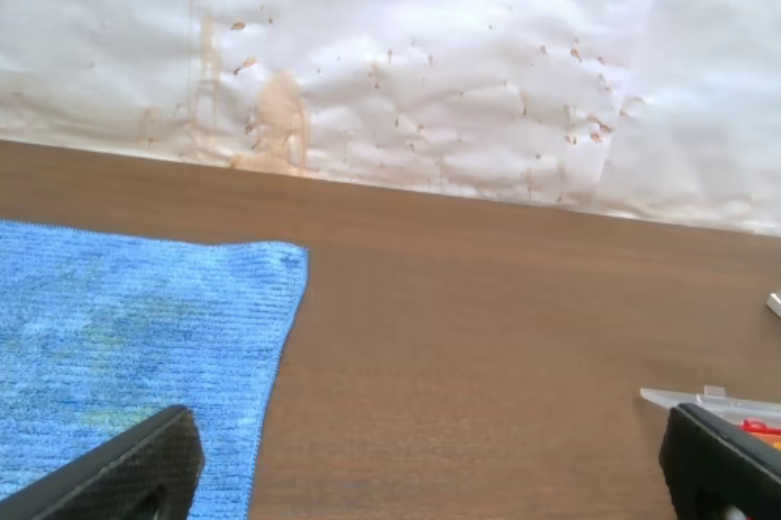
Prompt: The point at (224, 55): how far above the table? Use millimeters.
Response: It's 122 millimeters up.

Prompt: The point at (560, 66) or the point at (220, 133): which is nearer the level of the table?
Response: It's the point at (220, 133).

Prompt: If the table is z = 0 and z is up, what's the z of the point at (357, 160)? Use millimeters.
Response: It's 25 millimeters up.

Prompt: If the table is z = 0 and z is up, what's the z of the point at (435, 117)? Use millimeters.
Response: Its height is 88 millimeters.

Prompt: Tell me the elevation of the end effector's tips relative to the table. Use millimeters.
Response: The tips are 167 millimeters up.

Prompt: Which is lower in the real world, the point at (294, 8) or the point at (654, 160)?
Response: It's the point at (654, 160).

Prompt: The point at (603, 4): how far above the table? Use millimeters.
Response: Its height is 230 millimeters.

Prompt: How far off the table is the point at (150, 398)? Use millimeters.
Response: Its height is 0 millimeters.

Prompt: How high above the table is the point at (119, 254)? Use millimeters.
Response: It's 0 millimeters up.

